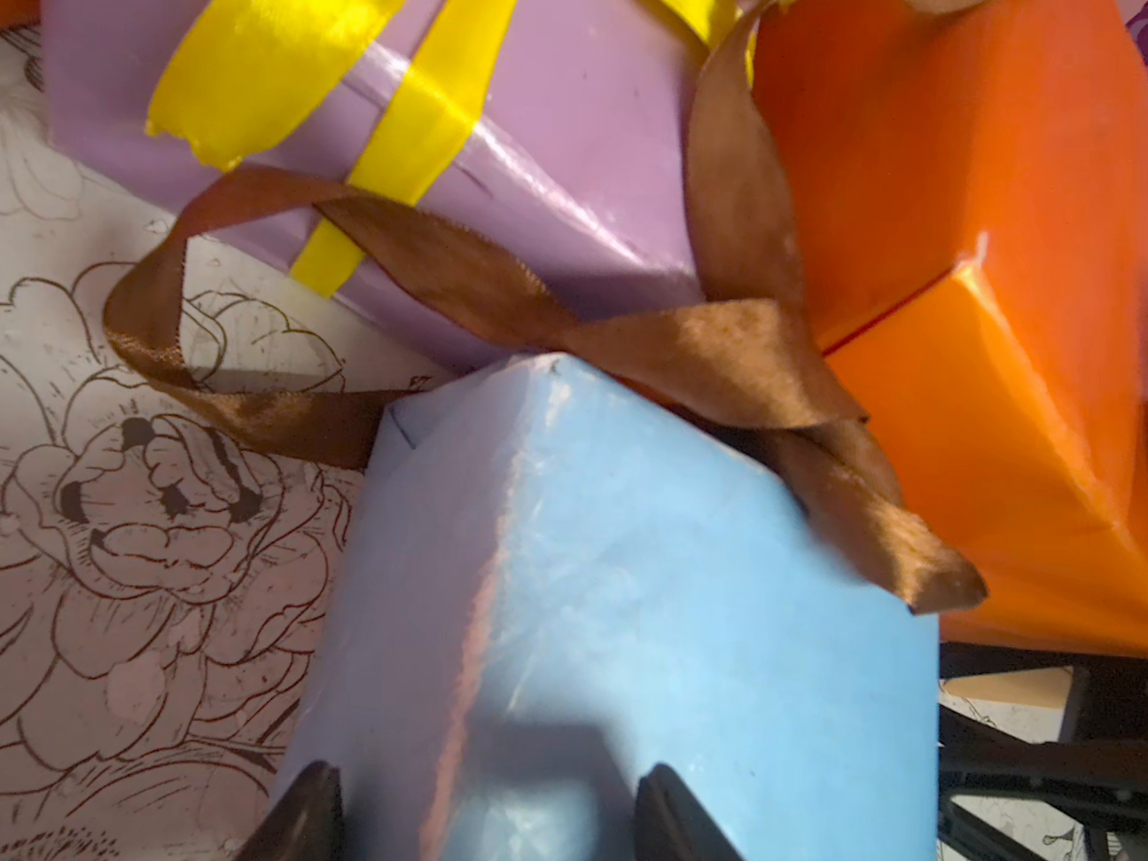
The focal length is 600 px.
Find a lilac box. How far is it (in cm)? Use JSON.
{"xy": [561, 179], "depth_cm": 11.1}
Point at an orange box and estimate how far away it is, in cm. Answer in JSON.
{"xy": [975, 146], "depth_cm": 12.5}
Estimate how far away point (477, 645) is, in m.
0.094
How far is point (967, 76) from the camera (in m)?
0.133
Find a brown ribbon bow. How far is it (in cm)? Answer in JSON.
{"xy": [727, 361], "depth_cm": 11.4}
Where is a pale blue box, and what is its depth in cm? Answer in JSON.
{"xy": [597, 608], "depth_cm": 10.2}
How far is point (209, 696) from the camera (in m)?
0.138
